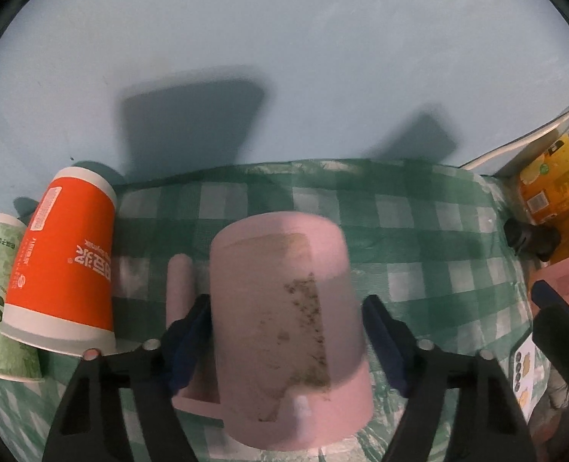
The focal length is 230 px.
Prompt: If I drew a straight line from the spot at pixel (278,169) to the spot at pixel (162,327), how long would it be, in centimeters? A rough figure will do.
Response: 14 cm

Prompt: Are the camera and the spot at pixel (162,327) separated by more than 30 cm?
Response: no

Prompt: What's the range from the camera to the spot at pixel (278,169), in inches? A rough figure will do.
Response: 7 in

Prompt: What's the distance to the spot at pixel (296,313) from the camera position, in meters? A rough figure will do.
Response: 0.08 m

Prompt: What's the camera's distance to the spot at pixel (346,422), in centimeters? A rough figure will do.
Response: 6 cm

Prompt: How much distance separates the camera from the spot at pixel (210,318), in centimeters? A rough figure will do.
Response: 10 cm

